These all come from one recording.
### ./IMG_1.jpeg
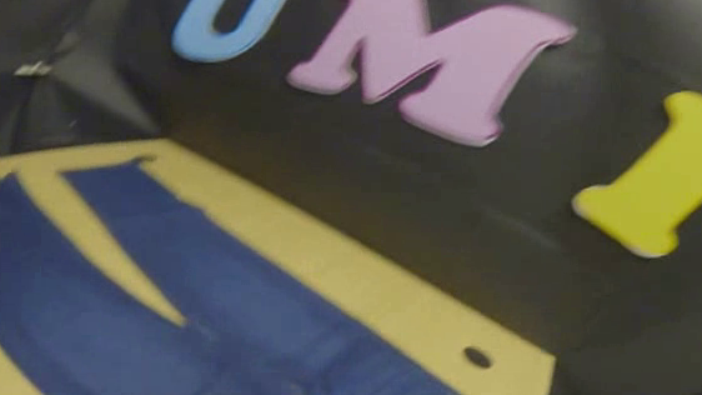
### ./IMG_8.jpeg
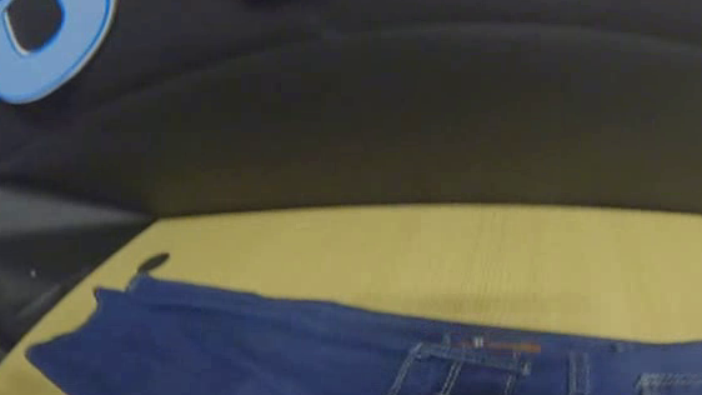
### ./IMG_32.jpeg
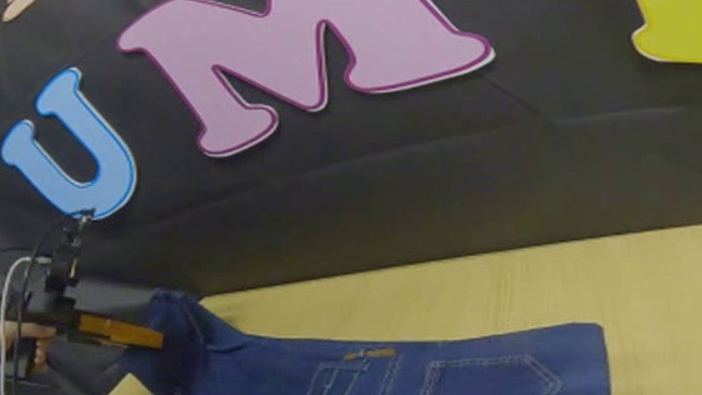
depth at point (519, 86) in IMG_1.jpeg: 44 cm
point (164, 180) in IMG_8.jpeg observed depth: 48 cm
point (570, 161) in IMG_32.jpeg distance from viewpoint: 39 cm
